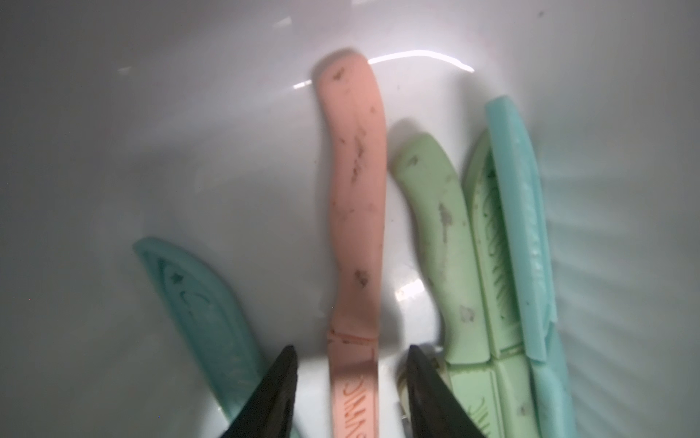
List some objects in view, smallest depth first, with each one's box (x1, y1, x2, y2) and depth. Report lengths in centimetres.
1. pink plastic knife: [315, 53, 387, 438]; 6.8 cm
2. teal plastic knife: [485, 96, 577, 438]; 7.7 cm
3. green plastic knife: [392, 134, 490, 365]; 8.0 cm
4. teal plastic knife: [133, 237, 267, 421]; 8.0 cm
5. green plastic knife: [463, 131, 540, 438]; 10.0 cm

